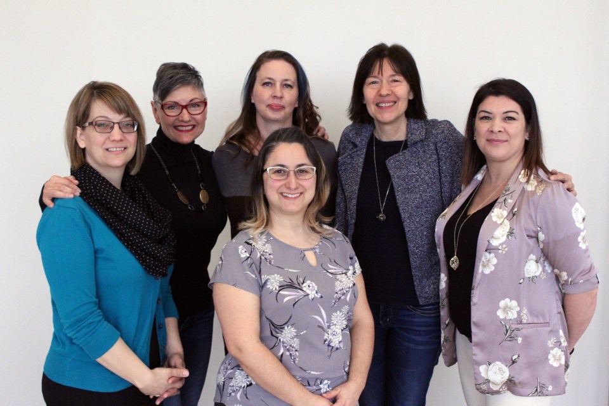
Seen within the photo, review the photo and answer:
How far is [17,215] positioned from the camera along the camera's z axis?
2.93 meters

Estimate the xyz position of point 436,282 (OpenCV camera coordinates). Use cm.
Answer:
(55, 33, 210)

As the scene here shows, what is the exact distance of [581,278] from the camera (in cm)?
170

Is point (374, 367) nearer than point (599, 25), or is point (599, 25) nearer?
point (374, 367)

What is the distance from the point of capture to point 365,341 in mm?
1789

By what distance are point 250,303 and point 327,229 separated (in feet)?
1.45

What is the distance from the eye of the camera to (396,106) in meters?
2.11

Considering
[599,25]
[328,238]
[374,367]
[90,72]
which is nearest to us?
[328,238]

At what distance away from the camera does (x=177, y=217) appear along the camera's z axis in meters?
2.06

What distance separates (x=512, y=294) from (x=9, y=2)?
117 inches

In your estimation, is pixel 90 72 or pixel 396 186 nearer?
pixel 396 186

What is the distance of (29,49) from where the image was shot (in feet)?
9.50

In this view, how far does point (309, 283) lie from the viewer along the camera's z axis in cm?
162

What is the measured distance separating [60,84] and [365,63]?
75.8 inches

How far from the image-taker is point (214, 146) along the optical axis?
325 centimetres

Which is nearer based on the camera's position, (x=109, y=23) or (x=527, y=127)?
(x=527, y=127)

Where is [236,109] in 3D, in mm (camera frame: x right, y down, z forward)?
(-434, -596, 3201)

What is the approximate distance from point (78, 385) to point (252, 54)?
2.18 m

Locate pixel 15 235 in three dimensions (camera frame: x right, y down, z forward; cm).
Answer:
(-168, 19, 292)

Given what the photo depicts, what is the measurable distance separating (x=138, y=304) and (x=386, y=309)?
101 cm

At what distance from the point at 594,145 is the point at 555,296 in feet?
4.56

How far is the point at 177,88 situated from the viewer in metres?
2.12

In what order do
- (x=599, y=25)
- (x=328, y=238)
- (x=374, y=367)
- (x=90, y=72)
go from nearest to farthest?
(x=328, y=238), (x=374, y=367), (x=599, y=25), (x=90, y=72)
